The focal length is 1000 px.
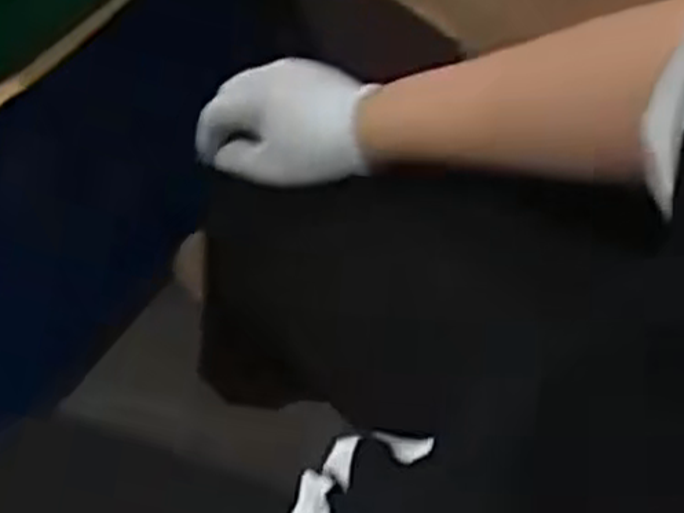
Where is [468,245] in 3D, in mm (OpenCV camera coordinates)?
(71, -7, 578)

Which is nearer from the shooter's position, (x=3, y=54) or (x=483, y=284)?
(x=483, y=284)

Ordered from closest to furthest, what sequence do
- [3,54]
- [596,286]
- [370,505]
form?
[370,505] → [596,286] → [3,54]

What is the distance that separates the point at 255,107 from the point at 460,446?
233 mm

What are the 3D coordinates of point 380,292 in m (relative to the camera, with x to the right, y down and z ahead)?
(0.022, 0.021, 0.593)

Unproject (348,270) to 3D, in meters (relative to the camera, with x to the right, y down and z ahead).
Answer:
(0.003, 0.008, 0.591)

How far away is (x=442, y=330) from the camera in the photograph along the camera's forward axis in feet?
1.965

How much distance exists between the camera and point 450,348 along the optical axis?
23.76 inches

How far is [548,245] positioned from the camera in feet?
1.858

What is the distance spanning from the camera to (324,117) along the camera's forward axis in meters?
0.595

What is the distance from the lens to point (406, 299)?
593 millimetres

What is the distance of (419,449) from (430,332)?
75 millimetres

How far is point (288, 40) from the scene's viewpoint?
871 millimetres

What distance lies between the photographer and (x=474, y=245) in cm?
57.8

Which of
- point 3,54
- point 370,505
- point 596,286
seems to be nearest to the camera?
point 370,505

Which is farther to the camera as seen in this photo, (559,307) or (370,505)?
(559,307)

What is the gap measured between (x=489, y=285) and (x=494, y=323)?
2.4cm

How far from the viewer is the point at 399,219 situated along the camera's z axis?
58.6cm

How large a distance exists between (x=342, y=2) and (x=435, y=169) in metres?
0.306

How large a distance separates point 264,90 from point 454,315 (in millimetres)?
176

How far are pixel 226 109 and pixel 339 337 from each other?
156 mm

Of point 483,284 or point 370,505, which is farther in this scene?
point 483,284

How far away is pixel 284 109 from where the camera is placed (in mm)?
602
